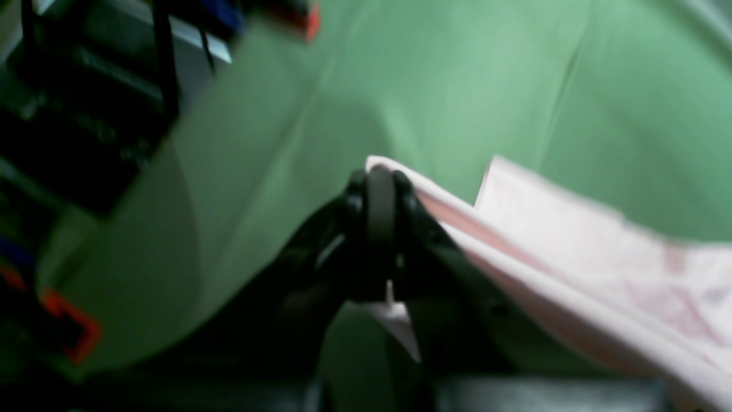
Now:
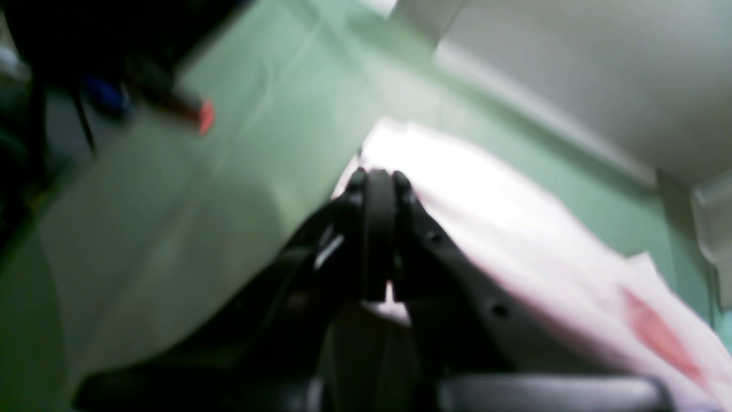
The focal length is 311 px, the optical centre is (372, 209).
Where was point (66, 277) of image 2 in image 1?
[198, 193]
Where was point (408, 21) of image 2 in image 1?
out of view
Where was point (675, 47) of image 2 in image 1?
out of view
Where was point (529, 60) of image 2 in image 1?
out of view
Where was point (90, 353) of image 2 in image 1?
[218, 262]
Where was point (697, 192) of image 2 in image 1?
out of view
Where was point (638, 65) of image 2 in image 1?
out of view
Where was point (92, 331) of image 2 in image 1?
[219, 243]
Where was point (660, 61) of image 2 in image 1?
out of view
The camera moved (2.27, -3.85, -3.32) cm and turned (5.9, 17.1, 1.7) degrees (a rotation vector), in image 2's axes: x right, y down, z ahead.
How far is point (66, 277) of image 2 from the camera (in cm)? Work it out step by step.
Same point in image 1: (198, 193)
Lens distortion: small
Without the rotation = (198, 193) rotated by (-5.9, -17.1, -1.7) degrees = (46, 234)
Parallax in y = 234 - 277 = -43 px
Pixels from centre = 234 - 209 = 25 px
Depth = (focal length · move down - pixels from centre · move ahead) / parallax = (311 · (-3.85) - 25 · (-3.32)) / (-43) = (-1197.35 - (-83)) / (-43) = -1114.35 / (-43) = 25.9 cm
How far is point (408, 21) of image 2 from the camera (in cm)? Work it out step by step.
Same point in image 1: out of view, so can't triangulate
Depth by eye ≈ 58.7 cm
